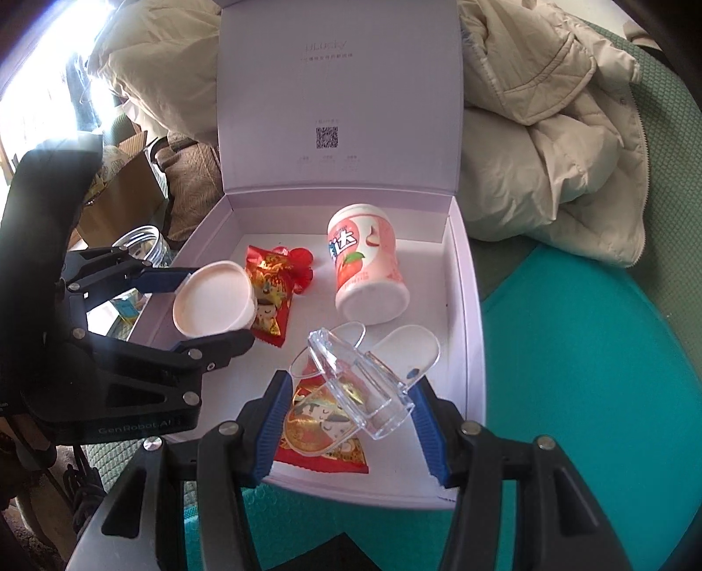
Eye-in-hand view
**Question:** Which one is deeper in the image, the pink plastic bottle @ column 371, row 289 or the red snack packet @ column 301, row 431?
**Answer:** the pink plastic bottle

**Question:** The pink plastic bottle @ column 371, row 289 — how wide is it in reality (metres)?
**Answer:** 0.041 meters

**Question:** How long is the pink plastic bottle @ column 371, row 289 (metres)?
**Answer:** 0.091 meters

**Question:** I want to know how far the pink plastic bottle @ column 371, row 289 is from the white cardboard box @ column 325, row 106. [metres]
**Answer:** 0.157 meters

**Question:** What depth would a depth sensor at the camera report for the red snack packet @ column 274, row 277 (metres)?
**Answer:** 0.188 meters

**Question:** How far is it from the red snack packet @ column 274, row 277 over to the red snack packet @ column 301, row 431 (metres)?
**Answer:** 0.107 meters

